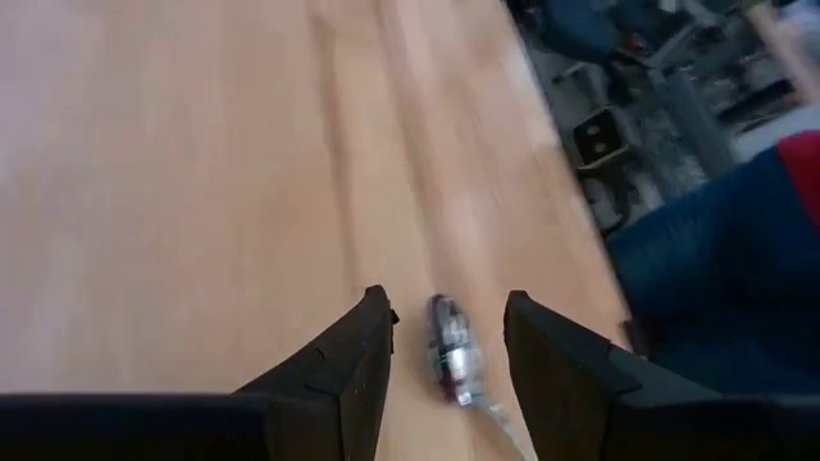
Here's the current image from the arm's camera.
the spoon @ (450, 356) distance from fingertips (cm) = 8.5
